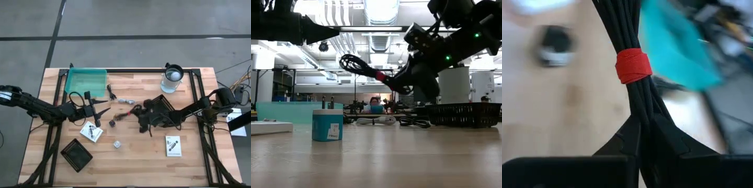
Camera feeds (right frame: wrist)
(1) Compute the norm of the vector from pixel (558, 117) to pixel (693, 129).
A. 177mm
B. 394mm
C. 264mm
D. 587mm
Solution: C
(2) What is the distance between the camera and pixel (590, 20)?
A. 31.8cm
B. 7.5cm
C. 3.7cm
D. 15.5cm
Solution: A
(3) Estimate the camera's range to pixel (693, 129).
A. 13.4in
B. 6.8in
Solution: A
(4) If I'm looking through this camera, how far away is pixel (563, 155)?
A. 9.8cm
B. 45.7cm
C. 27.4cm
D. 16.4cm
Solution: D
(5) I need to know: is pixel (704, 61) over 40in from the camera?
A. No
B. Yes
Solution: A
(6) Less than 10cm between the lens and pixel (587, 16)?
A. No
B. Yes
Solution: A
